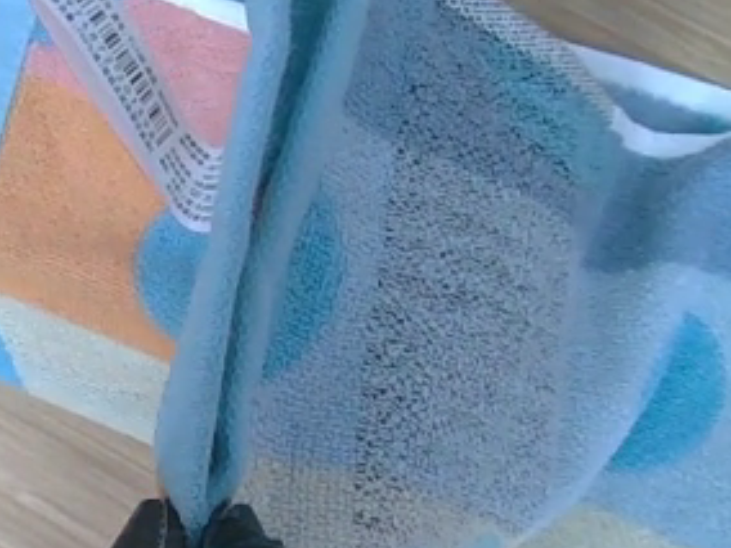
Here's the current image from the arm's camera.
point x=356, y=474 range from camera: 7.5 inches.
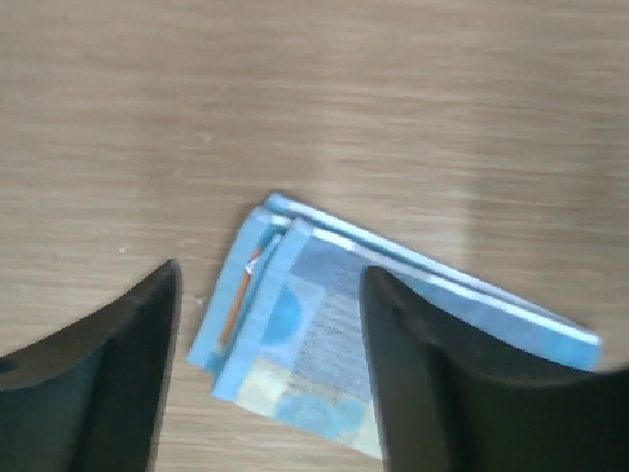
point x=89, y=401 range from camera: 3.0 inches.
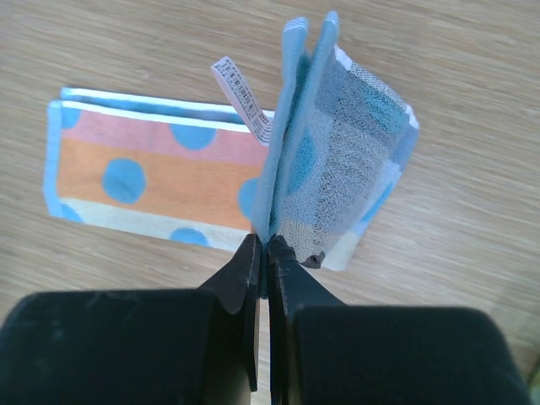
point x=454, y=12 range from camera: 10.2 inches.
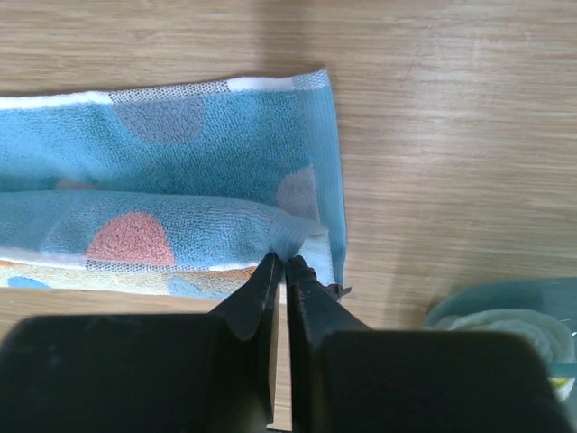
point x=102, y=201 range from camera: 7.0 inches.
